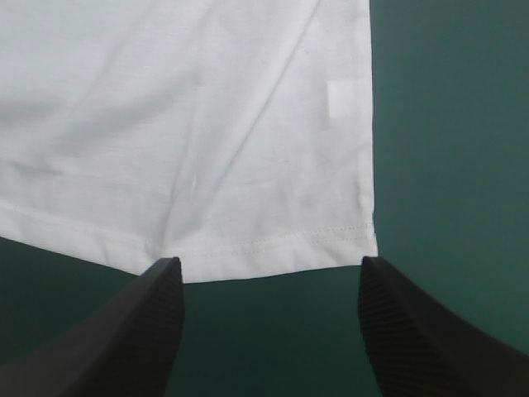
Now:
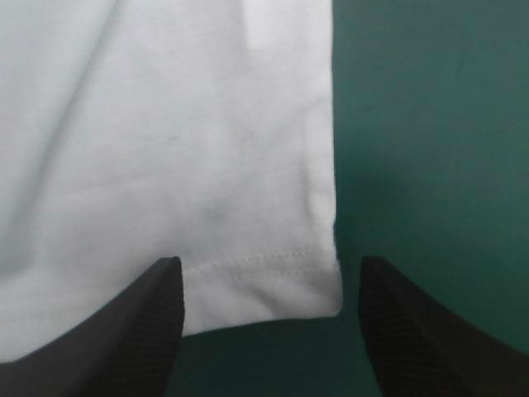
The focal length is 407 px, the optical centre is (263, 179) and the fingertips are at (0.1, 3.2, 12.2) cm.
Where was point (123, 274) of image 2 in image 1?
[252, 235]
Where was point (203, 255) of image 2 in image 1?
[298, 226]
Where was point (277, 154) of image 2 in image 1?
[341, 173]
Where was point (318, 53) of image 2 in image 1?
[365, 121]
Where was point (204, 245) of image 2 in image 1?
[299, 220]
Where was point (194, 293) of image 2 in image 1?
[291, 249]
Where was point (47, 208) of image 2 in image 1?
[218, 195]
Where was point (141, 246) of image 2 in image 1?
[264, 218]
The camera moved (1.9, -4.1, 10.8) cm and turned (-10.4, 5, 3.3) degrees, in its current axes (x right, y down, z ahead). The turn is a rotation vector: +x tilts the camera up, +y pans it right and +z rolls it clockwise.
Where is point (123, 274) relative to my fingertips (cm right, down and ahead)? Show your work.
Same point in image 1: (252, 235)
Lens distortion: small
With the camera's turn undone = (252, 235) rotated by (10.4, -5, -3.3) degrees = (218, 162)
Disparity in y = 162 - 274 = -112 px
Pixels from centre = 162 - 179 = -17 px
Depth = (focal length * move down - pixels from centre * move ahead) / disparity = (407 * (-4.1) - (-17) * 10.8) / (-112) = (-1668.7 - (-183.6)) / (-112) = -1485.1 / (-112) = 13.3 cm
Right of the camera = (x - centre x) * depth / focal length = (123 - 263) * 13.3 / 407 = -4.6 cm
Down from the camera = (y - centre y) * depth / focal length = (274 - 179) * 13.3 / 407 = 3.1 cm
From the fingertips = (right, down, depth) - fingertips = (-4.6, 3.1, 13.3) - (0.1, 3.2, 12.2) = (-4.7, -0.1, 1.1) cm
Is that point where the fingertips would close? maybe
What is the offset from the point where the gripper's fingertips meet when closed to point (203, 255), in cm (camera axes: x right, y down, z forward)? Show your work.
Same point in image 1: (298, 226)
Lens distortion: small
With the camera's turn undone = (298, 226) rotated by (10.4, -5, -3.3) degrees = (263, 151)
Disparity in y = 151 - 255 = -104 px
Pixels from centre = 151 - 179 = -28 px
Depth = (focal length * move down - pixels from centre * move ahead) / disparity = (407 * (-4.1) - (-28) * 10.8) / (-104) = (-1668.7 - (-302.4)) / (-104) = -1366.3 / (-104) = 13.1 cm
Right of the camera = (x - centre x) * depth / focal length = (203 - 263) * 13.1 / 407 = -1.9 cm
Down from the camera = (y - centre y) * depth / focal length = (255 - 179) * 13.1 / 407 = 2.4 cm
From the fingertips = (right, down, depth) - fingertips = (-1.9, 2.4, 13.1) - (0.1, 3.2, 12.2) = (-2.0, -0.8, 0.9) cm
Is that point where the fingertips would close? maybe
